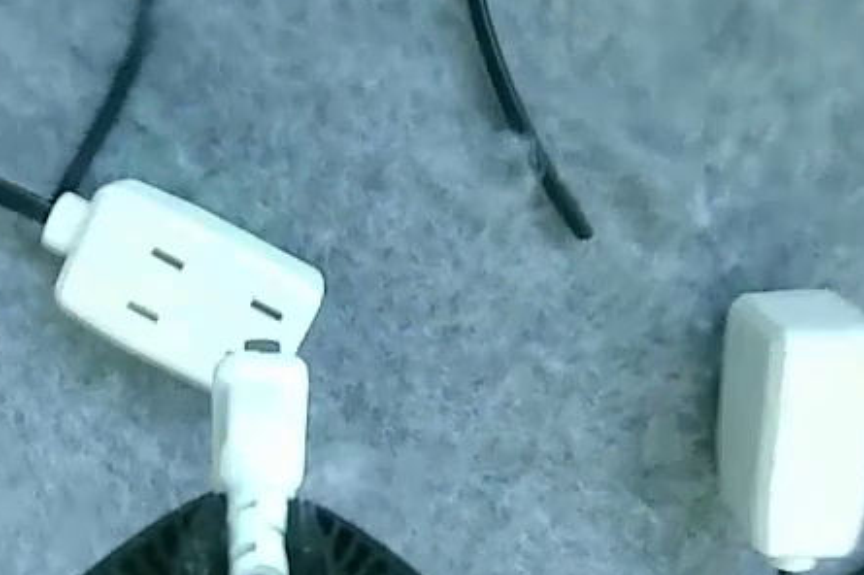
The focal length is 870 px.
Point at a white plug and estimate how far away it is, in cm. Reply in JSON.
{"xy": [808, 358], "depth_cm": 15.8}
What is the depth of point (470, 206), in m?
0.18
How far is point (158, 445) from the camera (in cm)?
20.2
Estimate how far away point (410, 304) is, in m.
0.19
